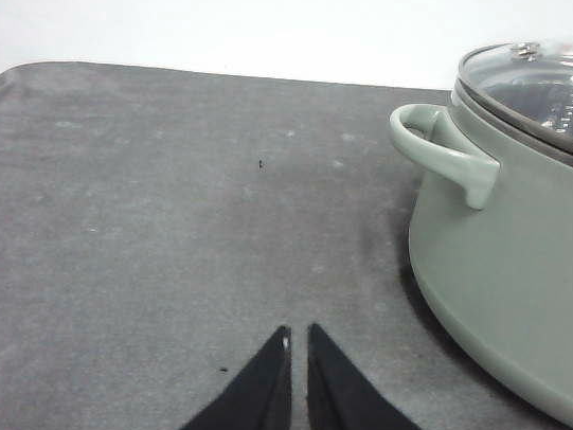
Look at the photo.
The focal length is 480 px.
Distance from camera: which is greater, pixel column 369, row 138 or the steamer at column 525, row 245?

pixel column 369, row 138

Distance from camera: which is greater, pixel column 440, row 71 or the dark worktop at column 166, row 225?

pixel column 440, row 71

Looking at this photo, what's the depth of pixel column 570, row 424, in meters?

0.222 m

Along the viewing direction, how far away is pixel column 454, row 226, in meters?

0.244 m

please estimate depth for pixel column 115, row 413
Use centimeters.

23.6 cm

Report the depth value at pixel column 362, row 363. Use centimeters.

26.8 cm

